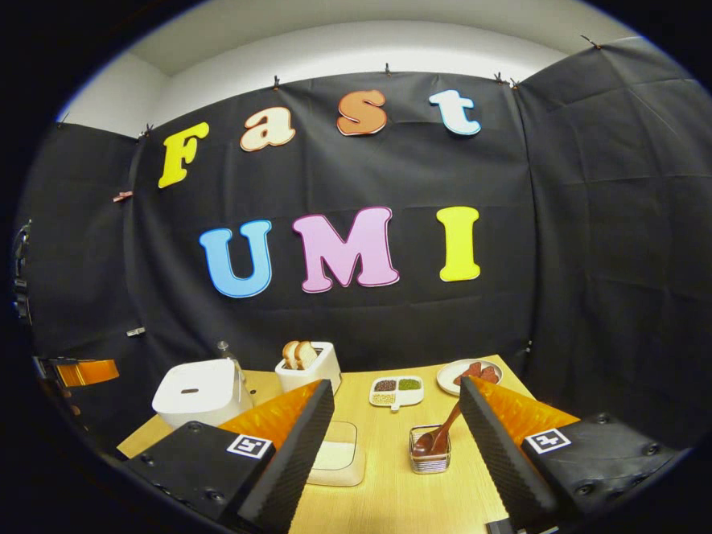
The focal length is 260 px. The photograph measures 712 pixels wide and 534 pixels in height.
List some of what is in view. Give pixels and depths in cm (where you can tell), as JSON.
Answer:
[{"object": "small wire chopstick holder", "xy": [430, 453]}, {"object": "white toaster", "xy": [314, 375]}, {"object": "white rice cooker", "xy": [195, 389], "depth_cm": 49.0}]

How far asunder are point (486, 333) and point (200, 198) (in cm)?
137.7

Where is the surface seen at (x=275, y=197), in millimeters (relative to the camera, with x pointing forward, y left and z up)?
(916, 314, 297)

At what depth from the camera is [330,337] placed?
954 mm

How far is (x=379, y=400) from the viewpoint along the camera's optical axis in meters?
0.644

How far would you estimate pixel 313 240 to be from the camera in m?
0.925

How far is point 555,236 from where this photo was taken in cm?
81.1

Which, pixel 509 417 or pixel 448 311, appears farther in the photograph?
pixel 448 311

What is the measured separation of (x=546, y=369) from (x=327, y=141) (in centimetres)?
142.3

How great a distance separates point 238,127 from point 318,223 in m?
0.661

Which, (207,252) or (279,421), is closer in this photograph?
(279,421)

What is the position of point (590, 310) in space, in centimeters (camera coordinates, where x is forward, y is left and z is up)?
(62.0, -83.5, -18.0)

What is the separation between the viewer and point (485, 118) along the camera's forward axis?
0.875 m

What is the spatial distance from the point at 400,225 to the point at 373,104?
62.5cm

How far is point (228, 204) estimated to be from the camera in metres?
0.921

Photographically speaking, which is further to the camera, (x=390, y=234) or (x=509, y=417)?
(x=390, y=234)

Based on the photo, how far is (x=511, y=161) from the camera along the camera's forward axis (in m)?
0.885

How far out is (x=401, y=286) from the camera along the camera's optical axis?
0.933 metres
